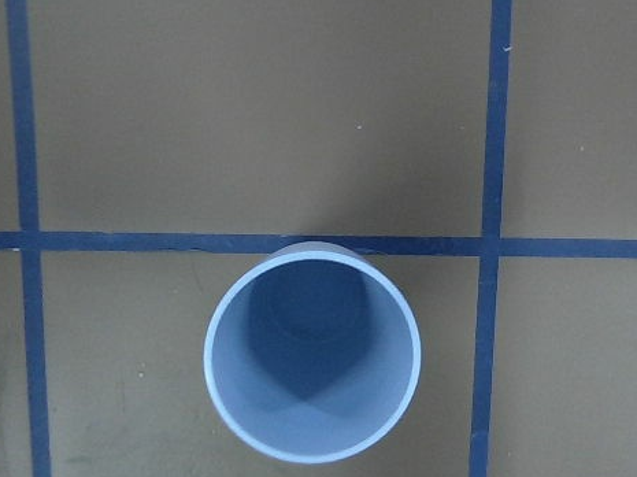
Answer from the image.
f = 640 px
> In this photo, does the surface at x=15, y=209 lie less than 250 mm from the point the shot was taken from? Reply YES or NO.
NO.
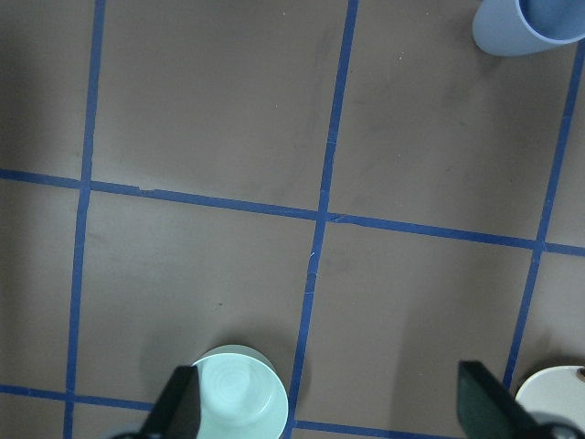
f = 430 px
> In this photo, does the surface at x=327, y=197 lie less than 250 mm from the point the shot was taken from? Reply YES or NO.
NO.
